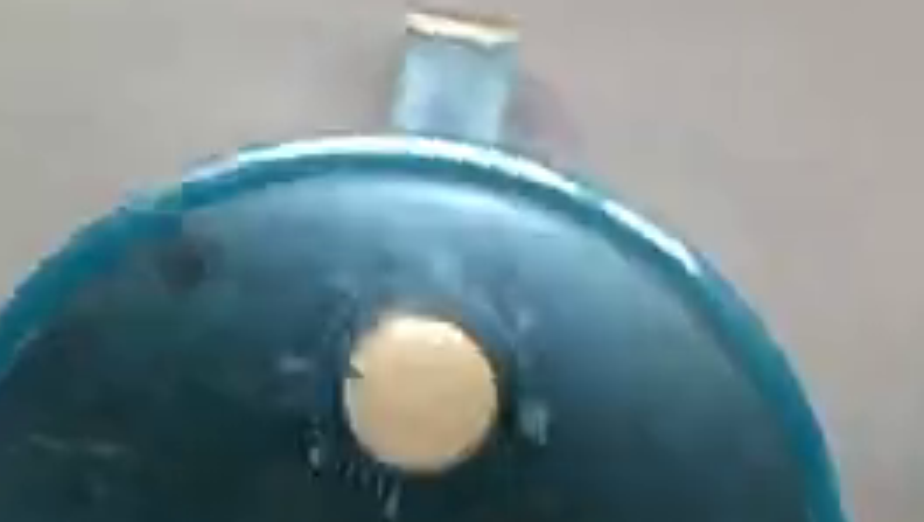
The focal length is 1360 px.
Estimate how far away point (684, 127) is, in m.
0.552
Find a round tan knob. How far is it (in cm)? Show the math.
Position in the image: (421, 380)
Opposite edges: (344, 394), (498, 394)
Size in pixels = 498 − 344 = 154 px
Physical size ≈ 3.0 cm
Distance from the camera = focal length × physical size / size in pixels = 1360 × 3.0 / 154 = 26.5 cm
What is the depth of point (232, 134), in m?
0.542
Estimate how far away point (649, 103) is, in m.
0.550
